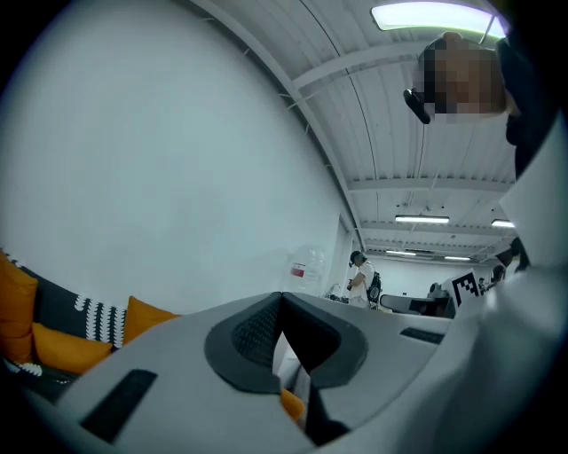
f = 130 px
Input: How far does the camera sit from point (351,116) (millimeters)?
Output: 1255 millimeters
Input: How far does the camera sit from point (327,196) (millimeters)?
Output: 2041 millimeters
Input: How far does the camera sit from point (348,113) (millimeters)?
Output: 1226 millimeters
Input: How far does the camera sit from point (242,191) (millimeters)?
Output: 882 millimeters
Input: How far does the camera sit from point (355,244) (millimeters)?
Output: 4720 millimeters
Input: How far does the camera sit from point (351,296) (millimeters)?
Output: 1615 millimeters
